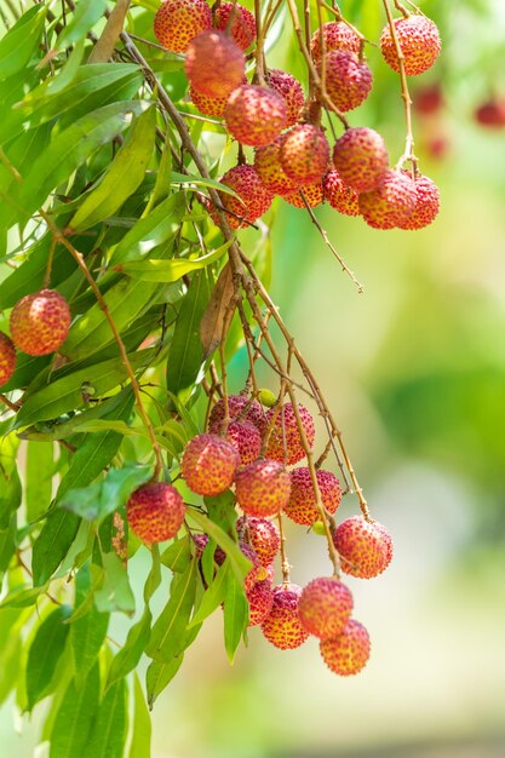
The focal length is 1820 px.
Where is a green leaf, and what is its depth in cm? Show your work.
Position in the image: (46, 653)
Edges: (28, 708), (62, 606)
Apparent size = √((62 − 28)² + (708 − 606)²) = 108 px
True size ≈ 6.8 cm
Distance = focal length × true size ÷ apparent size = 1820 × 6.8 ÷ 108 = 114.6 cm
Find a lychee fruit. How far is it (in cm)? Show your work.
Position in the image: (214, 64)
Edges: (206, 30), (222, 96)
Apparent size = √((222 − 206)² + (96 − 30)²) = 68 px
True size ≈ 3.3 cm
Distance = focal length × true size ÷ apparent size = 1820 × 3.3 ÷ 68 = 88.3 cm
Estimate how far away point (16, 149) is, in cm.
97.5
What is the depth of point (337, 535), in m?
0.941
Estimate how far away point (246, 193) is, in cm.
96.0
